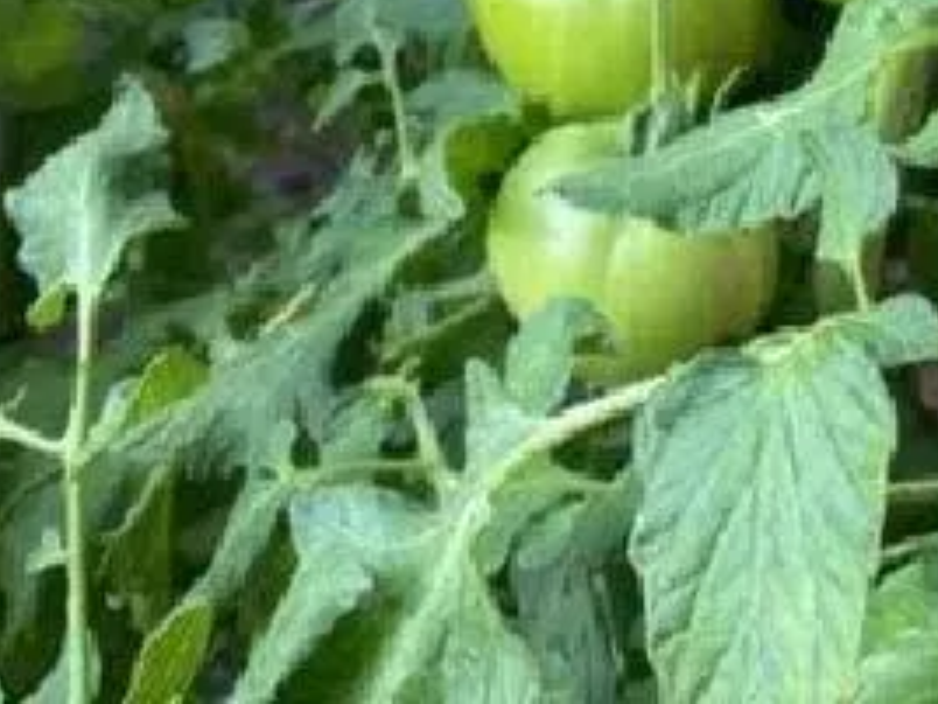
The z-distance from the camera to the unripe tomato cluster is one thousand one hundred fifty millimetres.
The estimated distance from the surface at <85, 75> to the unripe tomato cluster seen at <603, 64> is five hundred five millimetres.
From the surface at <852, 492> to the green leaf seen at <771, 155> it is ninety-three millimetres.
